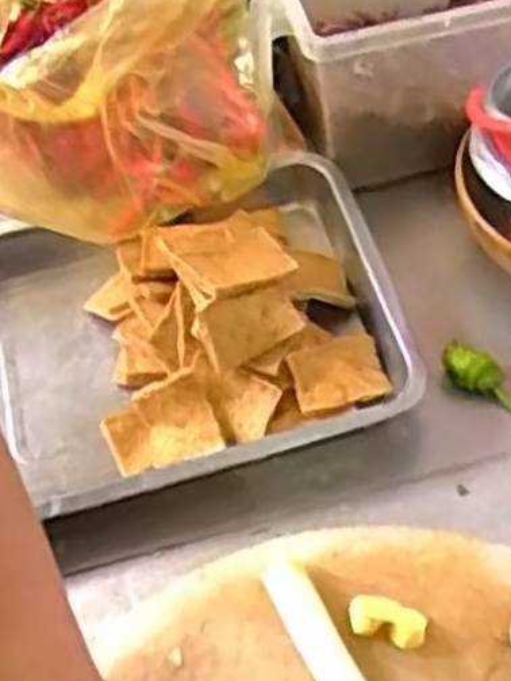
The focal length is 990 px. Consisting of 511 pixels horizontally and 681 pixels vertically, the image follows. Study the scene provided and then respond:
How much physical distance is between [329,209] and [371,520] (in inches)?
9.95

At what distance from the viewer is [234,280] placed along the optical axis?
0.647 meters

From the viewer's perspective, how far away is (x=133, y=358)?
2.218 ft

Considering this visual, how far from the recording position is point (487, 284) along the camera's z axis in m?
0.704

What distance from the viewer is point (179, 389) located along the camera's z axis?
0.645 meters

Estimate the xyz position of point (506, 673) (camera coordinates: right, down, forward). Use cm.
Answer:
(13.7, 18.1, 52.6)

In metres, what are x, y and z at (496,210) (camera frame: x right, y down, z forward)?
(0.165, -0.089, 0.673)

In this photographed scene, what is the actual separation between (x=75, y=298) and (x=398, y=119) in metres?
0.269

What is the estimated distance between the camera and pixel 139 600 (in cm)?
58.6

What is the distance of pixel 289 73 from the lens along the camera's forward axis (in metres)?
0.790

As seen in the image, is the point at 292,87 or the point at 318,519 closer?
the point at 318,519

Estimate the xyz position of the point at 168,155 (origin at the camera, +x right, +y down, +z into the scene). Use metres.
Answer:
(-0.059, -0.127, 0.692)

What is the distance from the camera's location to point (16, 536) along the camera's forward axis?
39.0cm

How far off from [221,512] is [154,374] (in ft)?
0.335

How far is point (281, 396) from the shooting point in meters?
0.648

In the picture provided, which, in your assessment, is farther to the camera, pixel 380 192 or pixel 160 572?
pixel 380 192

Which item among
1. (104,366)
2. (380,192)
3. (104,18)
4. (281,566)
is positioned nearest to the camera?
(281,566)

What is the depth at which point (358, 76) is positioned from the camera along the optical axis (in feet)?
2.196

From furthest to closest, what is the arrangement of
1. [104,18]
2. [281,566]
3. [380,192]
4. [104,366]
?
[380,192] > [104,366] > [104,18] > [281,566]

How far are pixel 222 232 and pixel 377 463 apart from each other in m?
0.190

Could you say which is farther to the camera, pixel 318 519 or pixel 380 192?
pixel 380 192

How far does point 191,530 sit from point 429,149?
32.3 cm

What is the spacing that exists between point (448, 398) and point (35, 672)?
1.193ft
